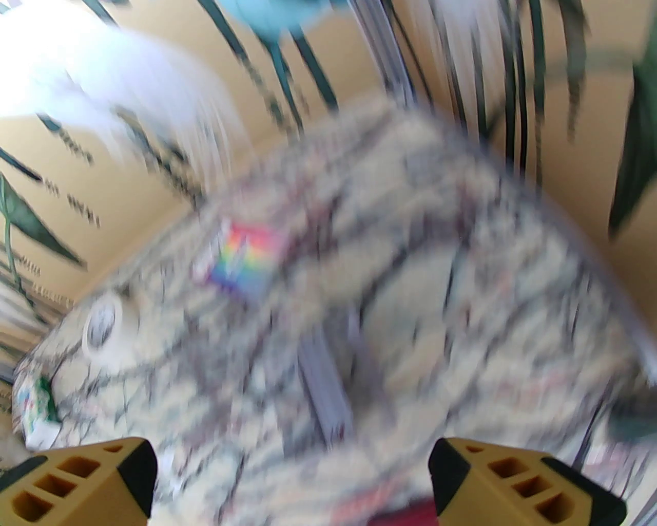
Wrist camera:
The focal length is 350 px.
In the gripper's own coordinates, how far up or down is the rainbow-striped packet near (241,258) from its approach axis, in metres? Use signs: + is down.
0.102

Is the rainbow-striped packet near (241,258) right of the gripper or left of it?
left

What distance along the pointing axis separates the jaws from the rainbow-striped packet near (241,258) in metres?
0.327

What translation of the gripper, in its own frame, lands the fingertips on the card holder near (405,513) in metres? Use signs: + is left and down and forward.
(-0.091, 0.206, 0.044)

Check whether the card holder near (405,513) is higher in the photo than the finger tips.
no

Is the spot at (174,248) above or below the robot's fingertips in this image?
above

